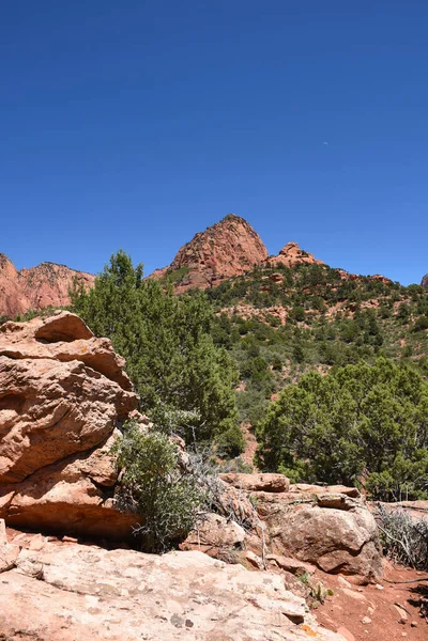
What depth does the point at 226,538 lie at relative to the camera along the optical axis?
5215mm

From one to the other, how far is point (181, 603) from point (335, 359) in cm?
2805

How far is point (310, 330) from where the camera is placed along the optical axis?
4031 centimetres

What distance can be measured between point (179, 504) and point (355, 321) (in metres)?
38.9

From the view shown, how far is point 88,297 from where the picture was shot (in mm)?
12125

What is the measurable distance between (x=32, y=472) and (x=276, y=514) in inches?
153

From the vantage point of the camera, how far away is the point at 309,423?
12.9m

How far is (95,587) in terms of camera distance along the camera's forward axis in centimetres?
336

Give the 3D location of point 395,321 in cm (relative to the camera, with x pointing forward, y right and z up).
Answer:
(3947, 1812, -5)

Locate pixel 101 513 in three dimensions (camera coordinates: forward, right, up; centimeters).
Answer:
(478, -137, -234)

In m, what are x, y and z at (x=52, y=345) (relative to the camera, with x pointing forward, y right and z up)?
(5.38, -2.19, -0.34)

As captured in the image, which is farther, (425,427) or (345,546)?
(425,427)

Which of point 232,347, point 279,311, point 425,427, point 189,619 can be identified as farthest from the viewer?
point 279,311

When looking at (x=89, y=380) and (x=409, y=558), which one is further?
(x=409, y=558)

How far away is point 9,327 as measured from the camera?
5699 mm

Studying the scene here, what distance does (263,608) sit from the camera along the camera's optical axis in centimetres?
340

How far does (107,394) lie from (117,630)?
2.85 m

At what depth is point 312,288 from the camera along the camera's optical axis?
5231 cm

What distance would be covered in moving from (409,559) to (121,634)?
19.5 feet

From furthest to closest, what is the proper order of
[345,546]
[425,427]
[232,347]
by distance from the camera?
[232,347] → [425,427] → [345,546]

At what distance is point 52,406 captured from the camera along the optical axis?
4551mm

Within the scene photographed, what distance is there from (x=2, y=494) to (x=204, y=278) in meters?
73.8

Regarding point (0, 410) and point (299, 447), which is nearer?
point (0, 410)
